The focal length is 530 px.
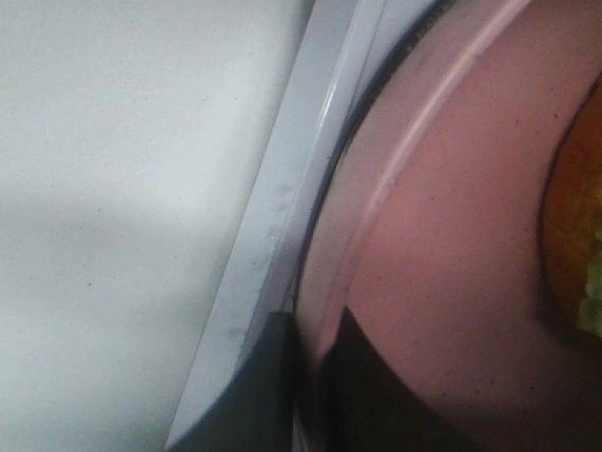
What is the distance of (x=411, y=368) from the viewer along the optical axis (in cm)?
13.9

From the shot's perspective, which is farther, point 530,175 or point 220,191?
point 220,191

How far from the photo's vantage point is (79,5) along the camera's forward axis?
149 millimetres

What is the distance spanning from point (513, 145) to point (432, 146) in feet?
0.08

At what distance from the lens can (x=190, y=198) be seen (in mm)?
176

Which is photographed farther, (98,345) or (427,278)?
(98,345)

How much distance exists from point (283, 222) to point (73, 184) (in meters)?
0.07

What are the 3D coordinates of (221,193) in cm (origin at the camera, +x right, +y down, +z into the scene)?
(-2.7, -1.1, 18.1)

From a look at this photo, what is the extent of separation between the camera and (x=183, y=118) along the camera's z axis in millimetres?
170

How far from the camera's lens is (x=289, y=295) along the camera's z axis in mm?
151

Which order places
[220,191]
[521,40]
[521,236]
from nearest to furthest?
[521,40] < [521,236] < [220,191]

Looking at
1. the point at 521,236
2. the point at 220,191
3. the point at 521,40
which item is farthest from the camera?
the point at 220,191

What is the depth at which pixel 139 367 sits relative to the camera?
18.1 cm

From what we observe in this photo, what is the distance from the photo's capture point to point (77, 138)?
0.16m

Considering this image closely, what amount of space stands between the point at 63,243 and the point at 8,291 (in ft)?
0.07

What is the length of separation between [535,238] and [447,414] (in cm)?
5.4

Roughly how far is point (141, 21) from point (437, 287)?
115mm

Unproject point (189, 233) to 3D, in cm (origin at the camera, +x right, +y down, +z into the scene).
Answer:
(-3.8, 0.2, 17.9)

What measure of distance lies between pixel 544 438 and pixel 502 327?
3.9 centimetres

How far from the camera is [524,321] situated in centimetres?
15.2

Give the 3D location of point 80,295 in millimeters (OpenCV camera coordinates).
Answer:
(-69, 22, 166)

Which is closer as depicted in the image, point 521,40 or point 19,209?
point 521,40

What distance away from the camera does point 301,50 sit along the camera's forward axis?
0.547ft
